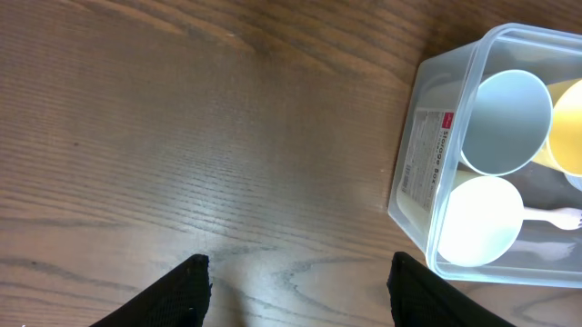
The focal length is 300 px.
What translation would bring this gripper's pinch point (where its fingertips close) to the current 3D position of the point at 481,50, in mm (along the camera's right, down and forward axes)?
(125, -109, 97)

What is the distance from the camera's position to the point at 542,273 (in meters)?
0.252

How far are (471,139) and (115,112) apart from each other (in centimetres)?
30.6

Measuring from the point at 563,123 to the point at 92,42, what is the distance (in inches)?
15.18

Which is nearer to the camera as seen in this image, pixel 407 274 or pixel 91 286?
pixel 407 274

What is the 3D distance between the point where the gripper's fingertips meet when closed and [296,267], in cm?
23.2

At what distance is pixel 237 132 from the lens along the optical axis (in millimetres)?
276

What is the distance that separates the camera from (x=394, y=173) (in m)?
0.307

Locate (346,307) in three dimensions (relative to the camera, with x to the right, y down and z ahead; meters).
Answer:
(0.060, 0.163, 0.333)

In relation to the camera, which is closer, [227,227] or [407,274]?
[407,274]

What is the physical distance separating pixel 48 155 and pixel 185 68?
14.4 cm

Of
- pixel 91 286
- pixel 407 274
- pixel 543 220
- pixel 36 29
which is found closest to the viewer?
pixel 407 274

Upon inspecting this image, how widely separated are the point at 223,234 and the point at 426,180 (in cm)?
19.5

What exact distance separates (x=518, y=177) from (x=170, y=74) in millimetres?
378

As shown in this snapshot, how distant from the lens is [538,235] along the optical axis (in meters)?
0.347

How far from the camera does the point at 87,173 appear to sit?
26.5cm

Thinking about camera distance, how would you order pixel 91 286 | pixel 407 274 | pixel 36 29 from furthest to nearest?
pixel 91 286 > pixel 36 29 > pixel 407 274

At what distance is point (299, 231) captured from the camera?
306 mm

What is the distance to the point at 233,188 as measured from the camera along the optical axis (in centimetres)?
28.6

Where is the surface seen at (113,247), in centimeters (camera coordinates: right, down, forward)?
(-17.4, 8.1, 28.2)

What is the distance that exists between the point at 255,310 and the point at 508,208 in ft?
0.849

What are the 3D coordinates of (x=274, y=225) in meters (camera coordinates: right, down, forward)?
(-0.020, 0.063, 0.300)

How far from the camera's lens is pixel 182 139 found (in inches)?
10.63

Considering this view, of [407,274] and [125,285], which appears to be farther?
[125,285]

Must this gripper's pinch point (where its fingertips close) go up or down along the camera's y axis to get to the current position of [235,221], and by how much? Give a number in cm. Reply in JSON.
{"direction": "down", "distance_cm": 2.3}

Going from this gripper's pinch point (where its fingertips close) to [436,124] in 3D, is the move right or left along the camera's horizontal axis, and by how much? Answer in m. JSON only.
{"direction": "right", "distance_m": 0.113}

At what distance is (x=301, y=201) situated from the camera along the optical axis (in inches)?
11.77
